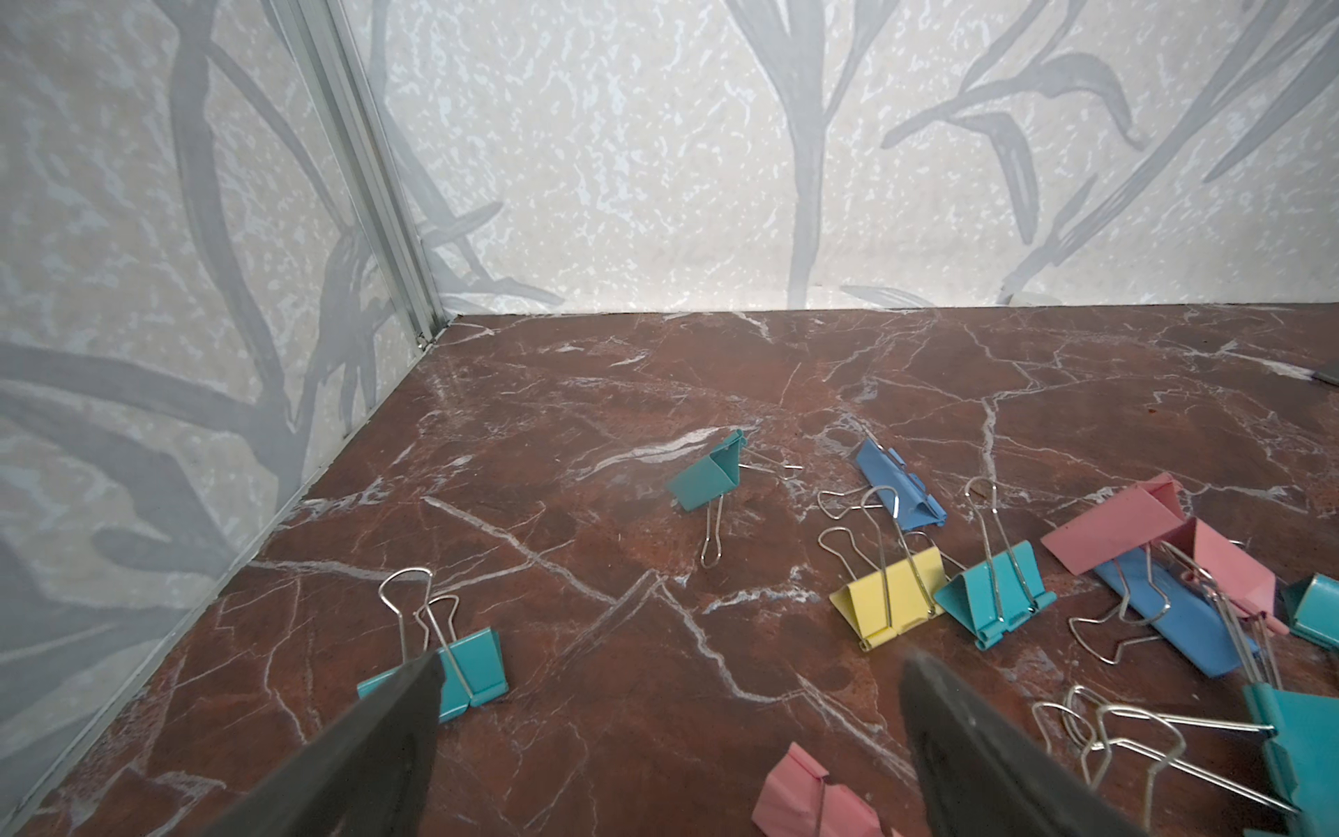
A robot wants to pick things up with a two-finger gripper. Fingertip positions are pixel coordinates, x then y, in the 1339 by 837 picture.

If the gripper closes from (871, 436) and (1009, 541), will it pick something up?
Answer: No

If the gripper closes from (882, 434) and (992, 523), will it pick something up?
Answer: No

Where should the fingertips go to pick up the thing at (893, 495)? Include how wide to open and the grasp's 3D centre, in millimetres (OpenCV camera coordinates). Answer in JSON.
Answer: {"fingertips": [[847, 442], [949, 552]], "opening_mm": 84, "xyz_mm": [127, 39, 264]}

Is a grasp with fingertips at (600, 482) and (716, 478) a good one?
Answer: No

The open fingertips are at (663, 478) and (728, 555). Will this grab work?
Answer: No

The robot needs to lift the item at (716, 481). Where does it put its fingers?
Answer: [[674, 503], [755, 475]]

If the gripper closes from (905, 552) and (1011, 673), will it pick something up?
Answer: Yes

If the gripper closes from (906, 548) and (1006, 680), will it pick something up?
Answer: Yes

